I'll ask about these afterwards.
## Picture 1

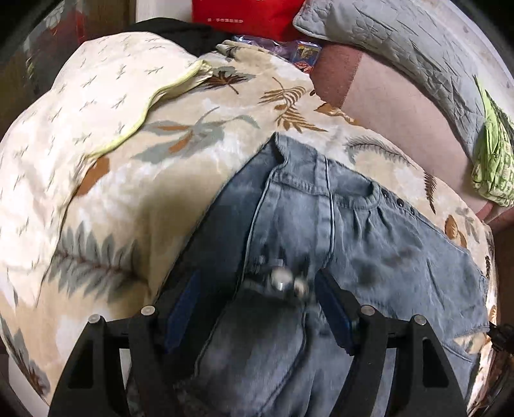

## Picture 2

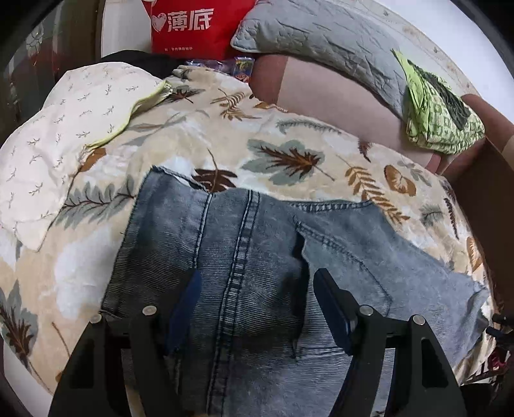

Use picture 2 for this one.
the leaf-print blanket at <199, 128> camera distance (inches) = 10.7
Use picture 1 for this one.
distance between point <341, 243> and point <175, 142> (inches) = 8.4
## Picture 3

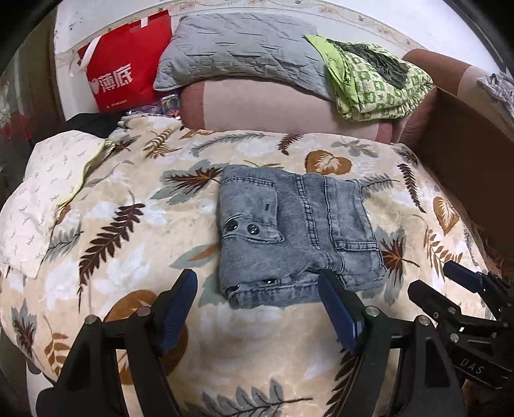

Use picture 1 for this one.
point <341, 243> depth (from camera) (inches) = 6.0
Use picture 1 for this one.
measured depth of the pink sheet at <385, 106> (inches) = 13.2
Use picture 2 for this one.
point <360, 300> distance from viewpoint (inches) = 6.5
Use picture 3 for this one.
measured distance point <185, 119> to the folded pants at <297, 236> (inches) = 23.1
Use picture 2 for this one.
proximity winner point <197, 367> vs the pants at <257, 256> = point <197, 367>
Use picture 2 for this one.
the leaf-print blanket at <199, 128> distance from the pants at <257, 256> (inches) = 8.9
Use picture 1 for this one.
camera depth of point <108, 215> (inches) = 6.0
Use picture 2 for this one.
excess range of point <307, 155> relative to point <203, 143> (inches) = 2.6
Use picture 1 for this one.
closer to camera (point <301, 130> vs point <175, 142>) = point <175, 142>
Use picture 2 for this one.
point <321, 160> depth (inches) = 13.1
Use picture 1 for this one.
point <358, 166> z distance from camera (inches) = 10.4
